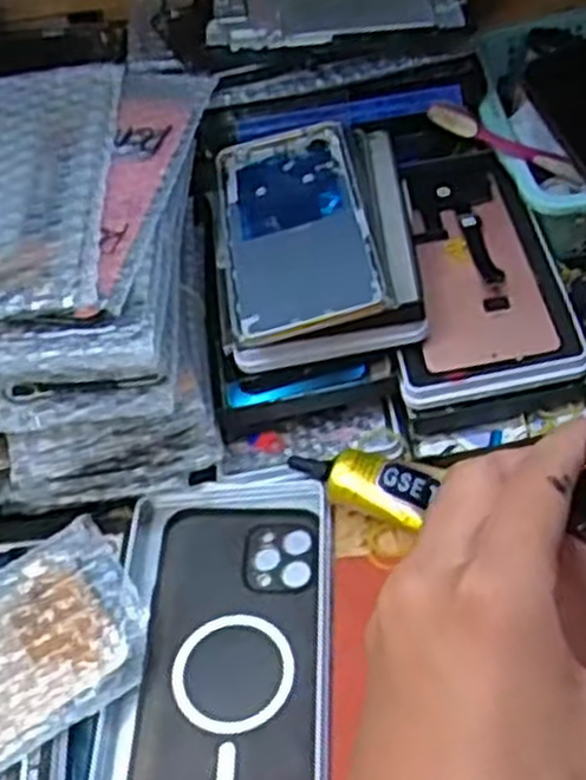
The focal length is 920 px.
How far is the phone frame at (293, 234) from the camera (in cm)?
49.3
